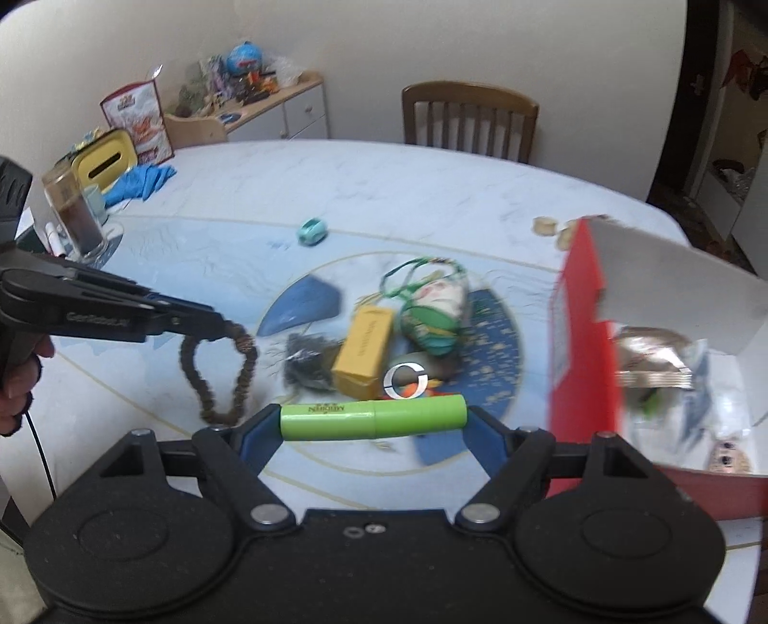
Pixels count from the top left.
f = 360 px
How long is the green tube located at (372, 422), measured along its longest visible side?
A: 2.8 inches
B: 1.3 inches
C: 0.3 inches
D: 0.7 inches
A
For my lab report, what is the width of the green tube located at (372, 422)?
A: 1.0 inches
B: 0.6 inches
B
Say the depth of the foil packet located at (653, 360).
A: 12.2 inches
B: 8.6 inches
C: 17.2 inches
B
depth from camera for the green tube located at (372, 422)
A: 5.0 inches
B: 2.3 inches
A
